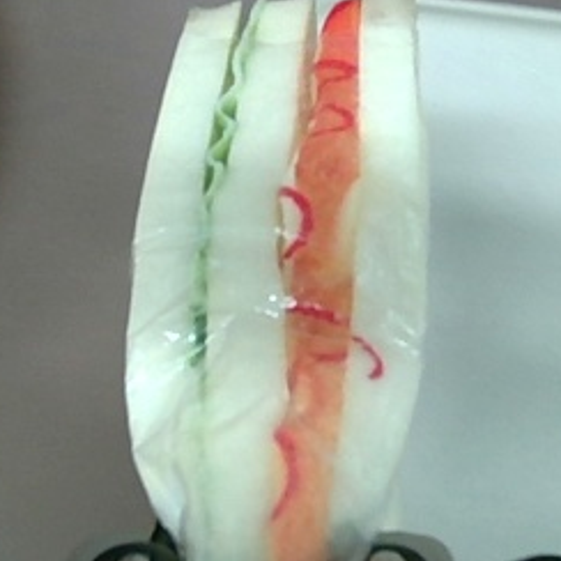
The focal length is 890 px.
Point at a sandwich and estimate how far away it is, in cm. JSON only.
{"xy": [281, 334], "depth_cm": 13.8}
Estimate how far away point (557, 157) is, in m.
0.356
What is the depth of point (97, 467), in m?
0.402
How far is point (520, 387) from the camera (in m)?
0.373
